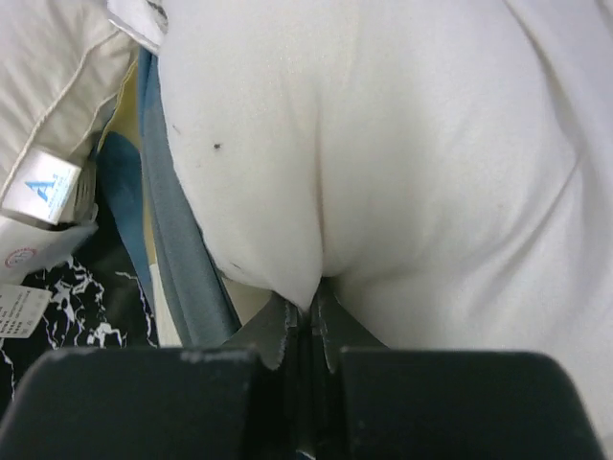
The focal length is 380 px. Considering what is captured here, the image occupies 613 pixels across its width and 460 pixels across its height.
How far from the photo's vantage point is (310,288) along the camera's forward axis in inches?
4.73

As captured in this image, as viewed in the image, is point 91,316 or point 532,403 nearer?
point 532,403

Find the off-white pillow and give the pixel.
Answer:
[402, 144]

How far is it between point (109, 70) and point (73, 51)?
0.083 ft

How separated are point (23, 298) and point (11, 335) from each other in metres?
0.03

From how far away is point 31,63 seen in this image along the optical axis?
21.8 cm

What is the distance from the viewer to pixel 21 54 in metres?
0.21

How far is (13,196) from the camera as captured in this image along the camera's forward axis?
23.5cm

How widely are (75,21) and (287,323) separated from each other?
244 millimetres

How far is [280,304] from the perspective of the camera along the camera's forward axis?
10.8 centimetres

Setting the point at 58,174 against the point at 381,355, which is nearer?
the point at 381,355

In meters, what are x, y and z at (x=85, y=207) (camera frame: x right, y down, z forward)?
(-0.175, -0.021, 0.290)

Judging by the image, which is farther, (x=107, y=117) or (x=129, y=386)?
(x=107, y=117)

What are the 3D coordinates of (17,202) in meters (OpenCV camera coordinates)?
(-0.187, -0.020, 0.237)

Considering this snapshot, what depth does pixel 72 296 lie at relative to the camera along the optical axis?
33.7cm

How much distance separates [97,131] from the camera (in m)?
0.27

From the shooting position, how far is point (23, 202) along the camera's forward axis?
23.8 cm

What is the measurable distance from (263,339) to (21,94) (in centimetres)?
23.6
